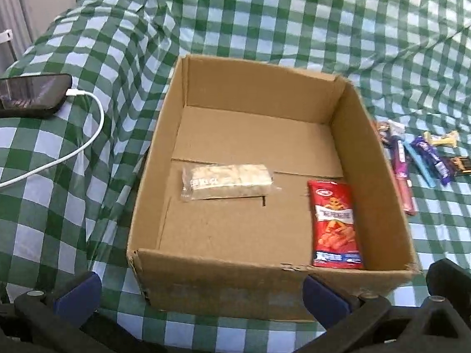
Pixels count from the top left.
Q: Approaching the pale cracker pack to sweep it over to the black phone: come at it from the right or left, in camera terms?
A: right
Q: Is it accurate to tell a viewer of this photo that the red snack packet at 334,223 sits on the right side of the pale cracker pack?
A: yes
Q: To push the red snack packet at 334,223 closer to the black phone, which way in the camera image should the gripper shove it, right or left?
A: left
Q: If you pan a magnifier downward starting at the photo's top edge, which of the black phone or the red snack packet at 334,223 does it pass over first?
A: the black phone
